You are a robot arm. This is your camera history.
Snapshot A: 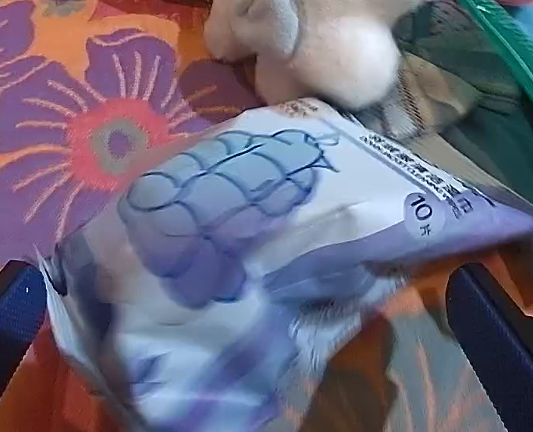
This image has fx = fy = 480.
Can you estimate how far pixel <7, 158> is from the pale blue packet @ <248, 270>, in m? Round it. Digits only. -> 0.11
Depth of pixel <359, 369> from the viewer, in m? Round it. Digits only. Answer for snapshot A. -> 0.13
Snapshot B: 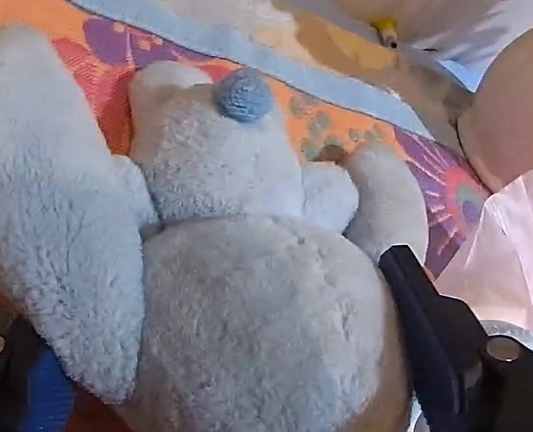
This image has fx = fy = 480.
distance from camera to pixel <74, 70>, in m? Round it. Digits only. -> 0.14
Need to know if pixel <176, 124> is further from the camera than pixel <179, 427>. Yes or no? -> yes
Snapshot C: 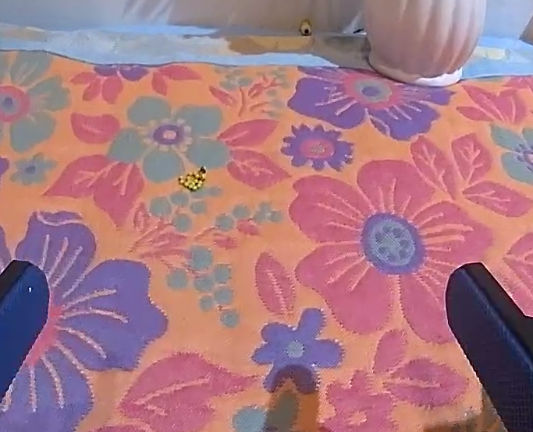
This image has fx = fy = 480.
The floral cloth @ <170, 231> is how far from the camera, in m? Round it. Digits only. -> 0.21
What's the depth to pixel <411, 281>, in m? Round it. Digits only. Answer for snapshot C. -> 0.20
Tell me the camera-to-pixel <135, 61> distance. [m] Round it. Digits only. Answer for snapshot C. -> 0.32
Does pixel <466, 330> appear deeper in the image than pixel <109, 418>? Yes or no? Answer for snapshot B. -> no
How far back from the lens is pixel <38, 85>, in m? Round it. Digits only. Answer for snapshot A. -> 0.17
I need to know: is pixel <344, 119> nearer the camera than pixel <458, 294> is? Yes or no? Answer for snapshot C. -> no
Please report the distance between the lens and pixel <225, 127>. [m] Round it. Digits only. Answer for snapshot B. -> 0.11
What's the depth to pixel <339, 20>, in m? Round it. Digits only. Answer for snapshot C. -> 0.41
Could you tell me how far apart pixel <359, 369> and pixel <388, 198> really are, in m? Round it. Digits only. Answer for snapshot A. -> 0.06
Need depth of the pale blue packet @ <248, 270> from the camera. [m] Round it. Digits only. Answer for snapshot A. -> 0.09
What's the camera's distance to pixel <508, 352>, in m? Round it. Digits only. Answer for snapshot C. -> 0.08
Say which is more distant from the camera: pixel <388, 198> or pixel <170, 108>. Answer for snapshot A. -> pixel <170, 108>
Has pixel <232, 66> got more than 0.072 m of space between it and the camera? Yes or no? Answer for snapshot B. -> yes
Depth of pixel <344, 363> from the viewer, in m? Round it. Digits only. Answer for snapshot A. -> 0.13
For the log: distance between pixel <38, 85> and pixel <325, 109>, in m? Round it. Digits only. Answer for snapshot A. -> 0.12
